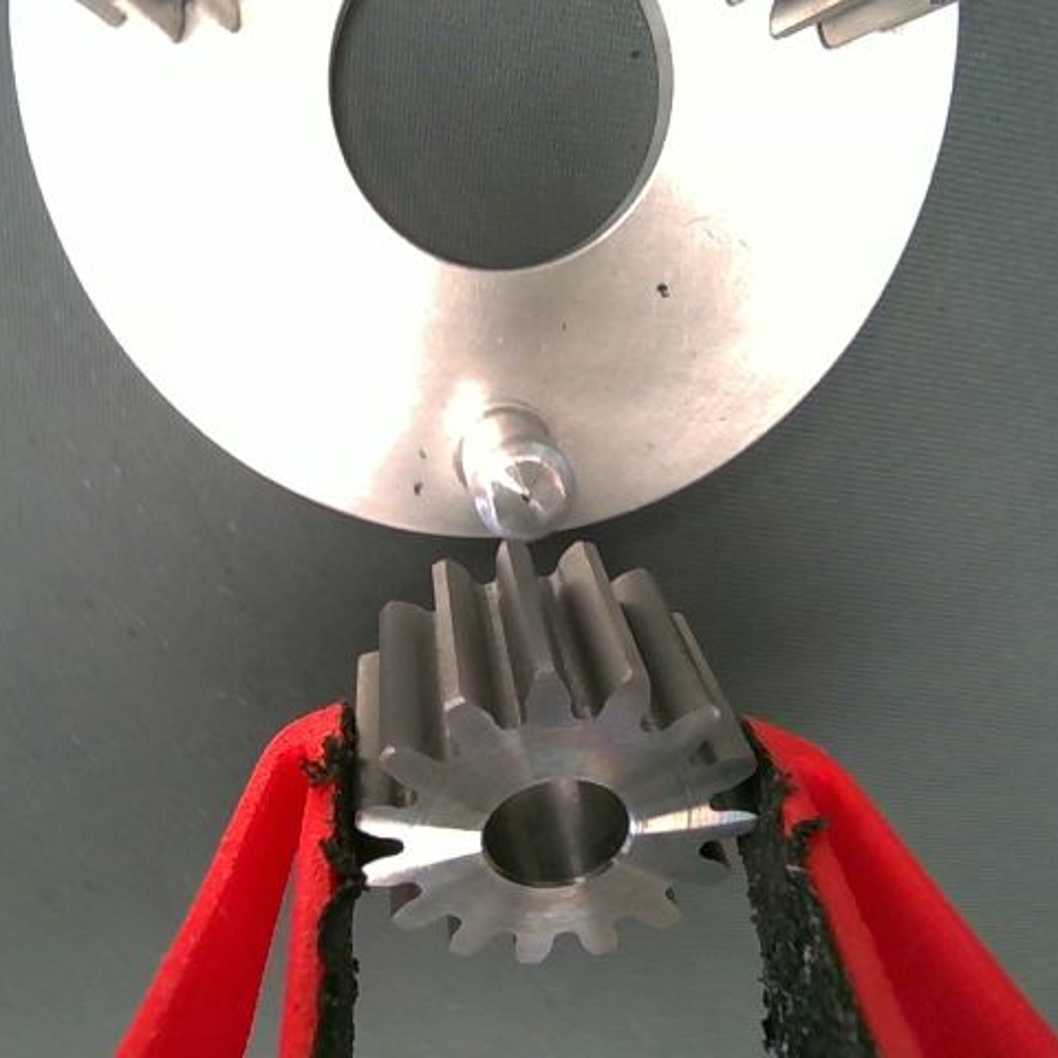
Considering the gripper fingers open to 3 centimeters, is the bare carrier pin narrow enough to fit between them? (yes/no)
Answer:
Yes
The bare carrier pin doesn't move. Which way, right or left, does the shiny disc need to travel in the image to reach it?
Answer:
Right
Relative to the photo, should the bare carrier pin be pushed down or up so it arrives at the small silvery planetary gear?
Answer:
Down
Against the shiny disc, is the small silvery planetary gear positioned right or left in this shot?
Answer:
Right
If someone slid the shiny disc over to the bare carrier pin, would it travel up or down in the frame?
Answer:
Down
